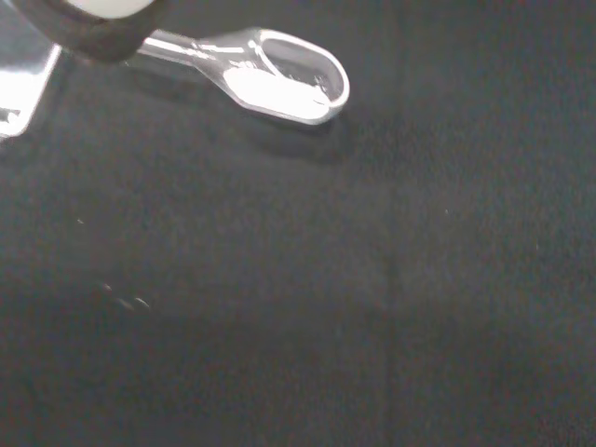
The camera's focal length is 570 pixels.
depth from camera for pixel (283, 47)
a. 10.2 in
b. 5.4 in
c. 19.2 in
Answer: a
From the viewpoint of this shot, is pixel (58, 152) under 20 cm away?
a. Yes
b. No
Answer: b
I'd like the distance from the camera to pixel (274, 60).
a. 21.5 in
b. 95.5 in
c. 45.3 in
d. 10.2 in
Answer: d
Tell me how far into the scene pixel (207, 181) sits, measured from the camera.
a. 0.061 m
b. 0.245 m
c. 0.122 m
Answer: b
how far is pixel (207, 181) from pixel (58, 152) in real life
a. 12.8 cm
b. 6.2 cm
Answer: b
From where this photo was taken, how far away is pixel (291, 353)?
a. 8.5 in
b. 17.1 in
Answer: a
